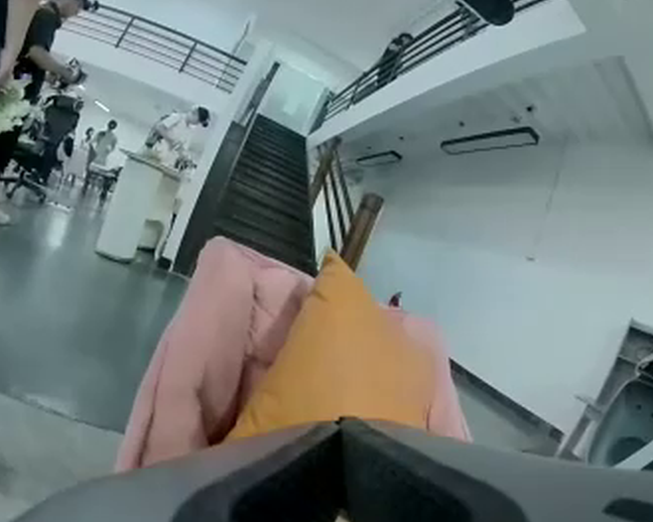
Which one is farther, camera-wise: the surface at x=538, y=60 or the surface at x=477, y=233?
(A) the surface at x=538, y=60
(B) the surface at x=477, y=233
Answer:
(B)
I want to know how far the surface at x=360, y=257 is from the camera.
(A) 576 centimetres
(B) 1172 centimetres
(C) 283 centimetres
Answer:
(C)
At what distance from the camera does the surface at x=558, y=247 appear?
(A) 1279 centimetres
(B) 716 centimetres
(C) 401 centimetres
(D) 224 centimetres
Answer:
(D)
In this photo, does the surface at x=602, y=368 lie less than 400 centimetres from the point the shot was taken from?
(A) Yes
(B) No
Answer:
(A)
